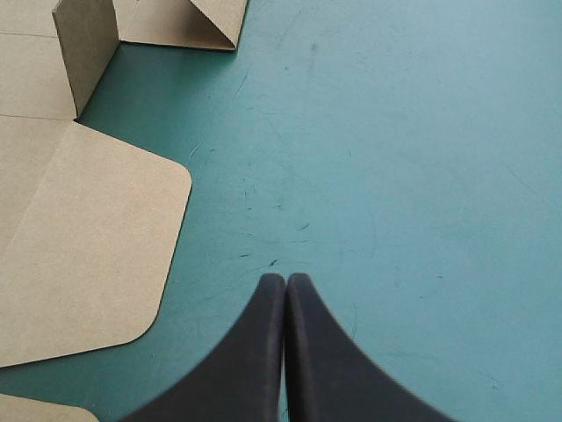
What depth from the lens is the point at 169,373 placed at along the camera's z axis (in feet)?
0.765

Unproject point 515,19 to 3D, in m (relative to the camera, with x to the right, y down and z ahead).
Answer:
(0.224, -0.163, 0.417)

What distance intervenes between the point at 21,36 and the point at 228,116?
0.686ft

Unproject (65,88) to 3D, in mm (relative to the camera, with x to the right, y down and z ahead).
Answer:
(-171, -82, 349)

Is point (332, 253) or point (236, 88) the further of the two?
point (236, 88)

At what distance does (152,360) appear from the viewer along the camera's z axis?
236 millimetres

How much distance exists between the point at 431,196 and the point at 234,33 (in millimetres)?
220

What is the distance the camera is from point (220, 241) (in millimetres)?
278

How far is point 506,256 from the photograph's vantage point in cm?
27.6

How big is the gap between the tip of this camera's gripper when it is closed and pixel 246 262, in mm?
149

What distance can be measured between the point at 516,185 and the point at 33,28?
0.421 m

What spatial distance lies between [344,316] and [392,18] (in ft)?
0.969

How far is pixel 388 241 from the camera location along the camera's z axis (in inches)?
11.03

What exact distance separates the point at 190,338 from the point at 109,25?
0.850 feet

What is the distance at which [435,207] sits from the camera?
295mm

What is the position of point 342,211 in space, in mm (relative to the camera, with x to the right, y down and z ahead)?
(42, 14, 292)

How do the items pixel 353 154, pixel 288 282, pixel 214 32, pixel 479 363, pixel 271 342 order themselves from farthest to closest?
pixel 214 32, pixel 353 154, pixel 479 363, pixel 288 282, pixel 271 342

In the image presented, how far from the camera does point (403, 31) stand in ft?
1.325

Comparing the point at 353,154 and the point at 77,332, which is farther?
the point at 353,154

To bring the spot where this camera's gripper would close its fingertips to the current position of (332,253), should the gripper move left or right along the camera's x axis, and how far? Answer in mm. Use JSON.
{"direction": "right", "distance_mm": 32}

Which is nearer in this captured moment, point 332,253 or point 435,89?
point 332,253

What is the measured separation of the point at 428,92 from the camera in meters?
0.358

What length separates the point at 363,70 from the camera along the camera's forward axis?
1.221ft

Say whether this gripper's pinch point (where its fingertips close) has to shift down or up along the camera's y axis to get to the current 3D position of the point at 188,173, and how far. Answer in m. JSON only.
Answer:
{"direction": "up", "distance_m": 0.044}

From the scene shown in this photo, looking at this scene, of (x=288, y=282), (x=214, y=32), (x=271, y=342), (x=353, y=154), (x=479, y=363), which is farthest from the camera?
(x=214, y=32)

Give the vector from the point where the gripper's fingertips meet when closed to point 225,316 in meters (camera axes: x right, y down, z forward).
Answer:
(-0.033, 0.040, 0.128)

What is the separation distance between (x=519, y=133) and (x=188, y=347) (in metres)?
0.284
